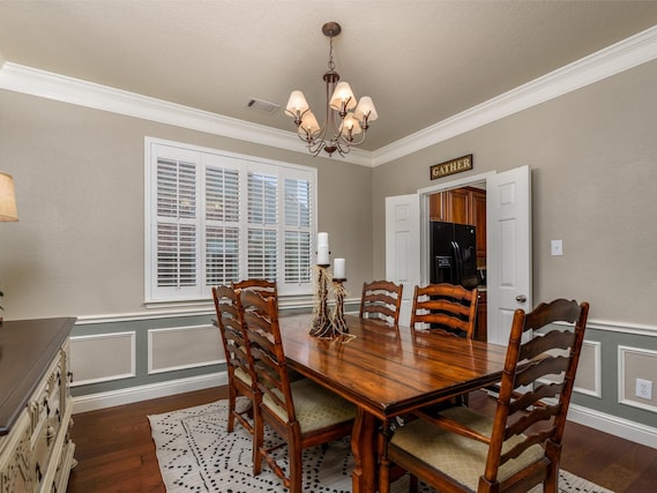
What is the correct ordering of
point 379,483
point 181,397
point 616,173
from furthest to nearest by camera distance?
point 181,397
point 616,173
point 379,483

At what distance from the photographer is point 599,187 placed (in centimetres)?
248

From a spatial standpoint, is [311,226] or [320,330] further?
[311,226]

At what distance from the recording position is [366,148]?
4.35 m

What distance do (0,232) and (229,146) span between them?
198cm

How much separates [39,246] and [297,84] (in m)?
2.42

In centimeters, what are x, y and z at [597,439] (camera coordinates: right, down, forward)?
(182, 131, 231)

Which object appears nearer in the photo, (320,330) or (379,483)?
(379,483)

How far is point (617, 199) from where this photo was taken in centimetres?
240

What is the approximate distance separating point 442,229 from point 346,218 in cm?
118

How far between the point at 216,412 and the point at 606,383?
291cm

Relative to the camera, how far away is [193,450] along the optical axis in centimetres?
215

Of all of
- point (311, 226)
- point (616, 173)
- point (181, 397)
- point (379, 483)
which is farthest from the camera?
point (311, 226)

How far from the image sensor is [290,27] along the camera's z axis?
213cm

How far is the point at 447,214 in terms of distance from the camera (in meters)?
4.75

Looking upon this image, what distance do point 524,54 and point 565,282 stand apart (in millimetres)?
1728

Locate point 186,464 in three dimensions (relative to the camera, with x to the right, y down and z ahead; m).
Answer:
(-0.84, 1.29, 2.00)

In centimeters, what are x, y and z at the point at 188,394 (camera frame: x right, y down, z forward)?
(-130, 137, 313)

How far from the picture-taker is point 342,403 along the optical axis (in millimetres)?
1735

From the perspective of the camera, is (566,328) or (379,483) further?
(566,328)

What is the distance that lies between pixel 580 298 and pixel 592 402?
2.45 ft

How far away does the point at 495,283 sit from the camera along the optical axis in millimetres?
3030

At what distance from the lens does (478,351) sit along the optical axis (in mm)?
1713
